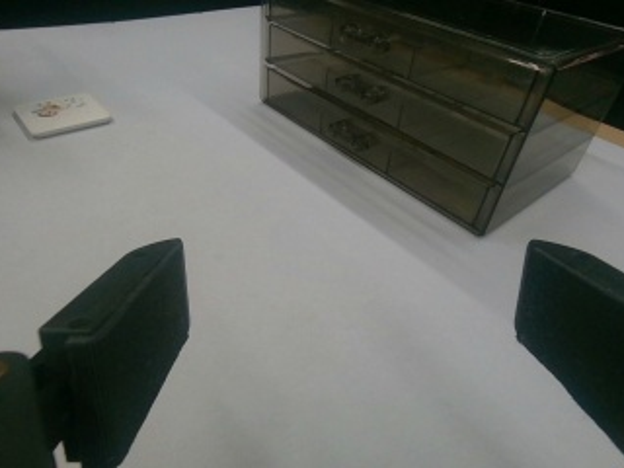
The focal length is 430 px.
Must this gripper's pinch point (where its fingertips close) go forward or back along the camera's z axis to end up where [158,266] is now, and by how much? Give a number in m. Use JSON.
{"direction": "back", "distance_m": 0.032}

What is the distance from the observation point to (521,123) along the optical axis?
0.709 ft

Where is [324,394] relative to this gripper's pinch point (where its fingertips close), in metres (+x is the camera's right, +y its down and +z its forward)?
(-0.002, 0.059, 0.060)

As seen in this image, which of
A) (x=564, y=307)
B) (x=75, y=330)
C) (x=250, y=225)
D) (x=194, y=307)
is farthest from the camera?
(x=250, y=225)

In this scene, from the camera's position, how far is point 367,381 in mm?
179

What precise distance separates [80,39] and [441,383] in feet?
1.70

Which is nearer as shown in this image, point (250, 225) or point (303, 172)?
point (250, 225)

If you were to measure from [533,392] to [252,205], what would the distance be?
0.18 m

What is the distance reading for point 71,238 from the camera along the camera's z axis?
227mm

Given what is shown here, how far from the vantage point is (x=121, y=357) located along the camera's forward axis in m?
0.07

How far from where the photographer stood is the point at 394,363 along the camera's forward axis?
0.19 metres

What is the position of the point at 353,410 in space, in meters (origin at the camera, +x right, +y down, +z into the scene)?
(0.017, 0.070, 0.168)

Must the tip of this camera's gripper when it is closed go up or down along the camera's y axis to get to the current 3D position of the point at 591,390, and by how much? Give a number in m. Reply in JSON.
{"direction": "down", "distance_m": 0.022}

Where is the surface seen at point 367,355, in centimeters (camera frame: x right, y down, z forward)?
(2.5, 5.4, 18.9)

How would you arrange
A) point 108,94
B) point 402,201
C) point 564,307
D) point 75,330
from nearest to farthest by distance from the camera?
point 75,330 < point 564,307 < point 402,201 < point 108,94

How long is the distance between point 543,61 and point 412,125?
8.1 cm

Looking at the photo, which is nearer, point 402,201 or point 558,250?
point 558,250

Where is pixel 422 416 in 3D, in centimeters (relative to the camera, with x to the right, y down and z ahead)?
(4.4, 7.3, 16.9)

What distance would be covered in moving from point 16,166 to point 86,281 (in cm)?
12.8

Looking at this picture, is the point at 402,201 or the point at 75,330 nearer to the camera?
the point at 75,330

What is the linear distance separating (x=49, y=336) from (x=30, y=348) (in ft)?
0.47

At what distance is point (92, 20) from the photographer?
0.55 metres

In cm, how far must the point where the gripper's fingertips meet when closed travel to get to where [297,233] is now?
13.8

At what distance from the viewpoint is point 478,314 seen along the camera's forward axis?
0.701ft

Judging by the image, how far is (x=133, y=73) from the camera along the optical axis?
0.41 m

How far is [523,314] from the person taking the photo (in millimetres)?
94

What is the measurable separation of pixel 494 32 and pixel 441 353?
260mm
